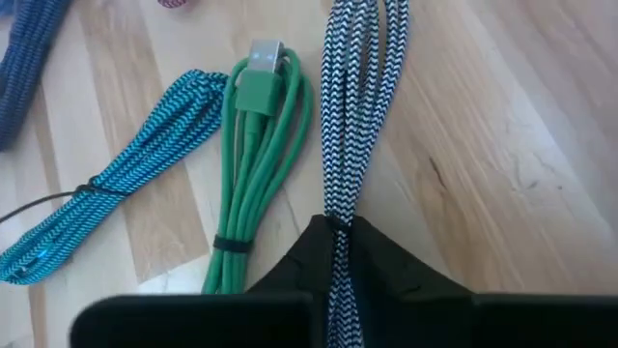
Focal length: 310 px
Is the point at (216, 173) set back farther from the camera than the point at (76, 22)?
no

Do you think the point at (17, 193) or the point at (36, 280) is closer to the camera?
point at (36, 280)

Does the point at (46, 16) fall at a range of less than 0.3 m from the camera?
yes

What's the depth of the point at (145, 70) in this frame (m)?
0.163

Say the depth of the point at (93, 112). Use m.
0.177

